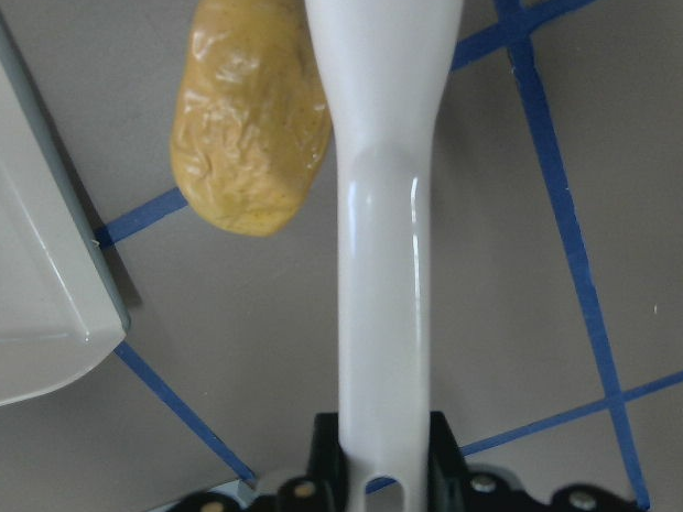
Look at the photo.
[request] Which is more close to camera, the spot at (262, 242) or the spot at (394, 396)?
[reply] spot at (394, 396)
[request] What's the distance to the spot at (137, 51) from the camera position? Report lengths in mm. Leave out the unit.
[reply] 199
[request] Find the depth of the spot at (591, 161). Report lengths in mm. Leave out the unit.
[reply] 234
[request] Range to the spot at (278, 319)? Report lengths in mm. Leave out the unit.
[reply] 274
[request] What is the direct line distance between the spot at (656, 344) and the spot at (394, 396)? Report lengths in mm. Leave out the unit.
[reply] 246
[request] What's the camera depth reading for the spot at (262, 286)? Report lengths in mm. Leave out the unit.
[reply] 262
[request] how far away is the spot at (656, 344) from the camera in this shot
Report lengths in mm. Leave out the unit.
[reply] 298
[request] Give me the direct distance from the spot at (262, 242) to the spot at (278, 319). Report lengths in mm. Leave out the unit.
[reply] 48
